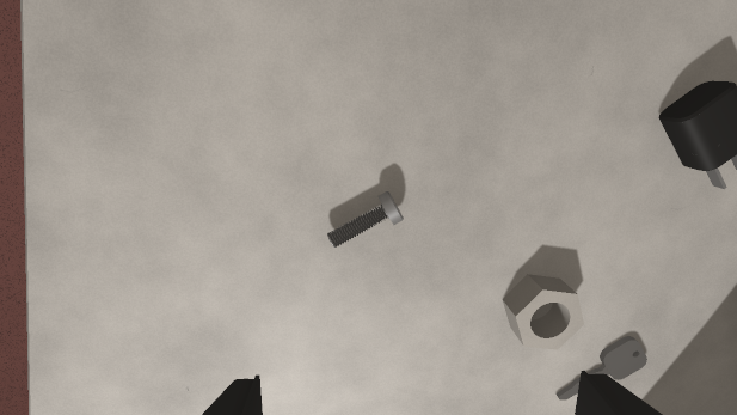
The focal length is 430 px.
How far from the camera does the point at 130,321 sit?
211 millimetres

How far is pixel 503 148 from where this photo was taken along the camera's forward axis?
0.203m

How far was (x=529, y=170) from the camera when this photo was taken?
207 millimetres

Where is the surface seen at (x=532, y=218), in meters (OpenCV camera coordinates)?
(0.081, 0.005, 0.215)

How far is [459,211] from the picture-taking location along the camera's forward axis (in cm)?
21.0

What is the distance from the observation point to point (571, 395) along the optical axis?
0.812ft

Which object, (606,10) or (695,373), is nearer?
(606,10)

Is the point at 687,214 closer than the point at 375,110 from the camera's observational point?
No

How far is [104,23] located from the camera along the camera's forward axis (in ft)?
0.563

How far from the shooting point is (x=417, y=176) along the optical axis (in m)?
0.203

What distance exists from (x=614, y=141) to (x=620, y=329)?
0.352ft

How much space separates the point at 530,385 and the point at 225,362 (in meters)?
0.170

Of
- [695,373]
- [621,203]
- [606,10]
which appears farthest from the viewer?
[695,373]

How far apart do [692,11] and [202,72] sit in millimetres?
214

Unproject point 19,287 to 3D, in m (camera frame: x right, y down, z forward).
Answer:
(-0.756, 0.174, 0.942)

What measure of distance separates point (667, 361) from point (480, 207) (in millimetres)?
154

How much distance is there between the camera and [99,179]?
0.190 m

